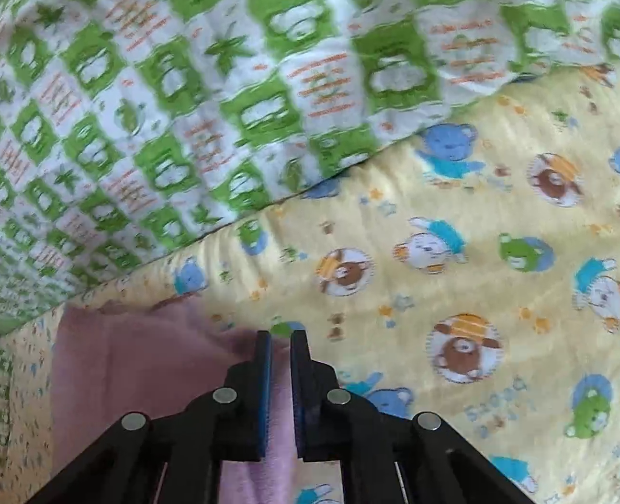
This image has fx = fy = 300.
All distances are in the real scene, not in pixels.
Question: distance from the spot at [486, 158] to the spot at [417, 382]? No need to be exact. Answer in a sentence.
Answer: Measured in 3D, the distance from the spot at [486, 158] to the spot at [417, 382] is 11 cm.

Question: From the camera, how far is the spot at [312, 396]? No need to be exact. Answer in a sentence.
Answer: Seen from the camera, the spot at [312, 396] lies at a depth of 8 cm.

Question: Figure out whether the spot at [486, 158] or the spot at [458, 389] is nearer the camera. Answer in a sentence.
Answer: Of the spot at [458, 389] and the spot at [486, 158], the one in front from the camera's view is the spot at [458, 389].

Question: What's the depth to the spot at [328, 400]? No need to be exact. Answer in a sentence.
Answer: The spot at [328, 400] appears at a camera distance of 7 cm.

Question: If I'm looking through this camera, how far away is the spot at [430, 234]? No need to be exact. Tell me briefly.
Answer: The spot at [430, 234] is at a depth of 14 cm.

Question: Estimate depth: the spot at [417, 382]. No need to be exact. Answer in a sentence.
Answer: The z-distance from the camera to the spot at [417, 382] is 11 cm.

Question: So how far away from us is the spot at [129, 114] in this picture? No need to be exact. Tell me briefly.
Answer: The spot at [129, 114] sits 14 cm from the camera.

